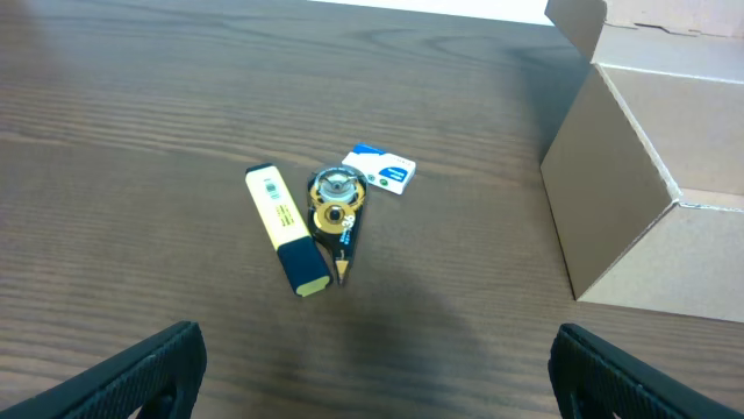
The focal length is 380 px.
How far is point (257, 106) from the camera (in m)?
0.37
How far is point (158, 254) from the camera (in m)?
0.25
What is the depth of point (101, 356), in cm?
20.5
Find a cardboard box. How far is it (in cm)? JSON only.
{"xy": [644, 161], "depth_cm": 20.0}
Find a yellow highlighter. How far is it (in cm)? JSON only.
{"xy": [308, 275], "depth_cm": 23.3}
